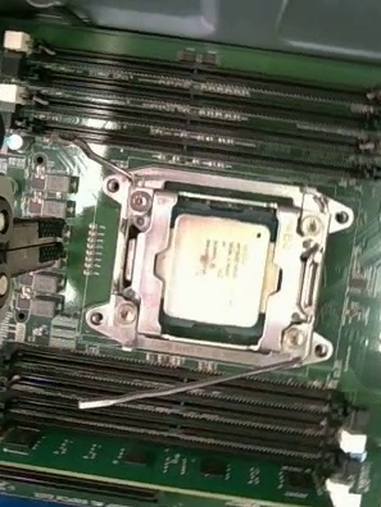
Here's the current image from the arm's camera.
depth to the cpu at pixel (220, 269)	20.7 cm
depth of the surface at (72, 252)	21.8 cm
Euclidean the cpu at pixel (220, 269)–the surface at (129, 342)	5.1 cm
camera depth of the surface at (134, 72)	20.5 cm
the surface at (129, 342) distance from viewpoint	22.0 cm
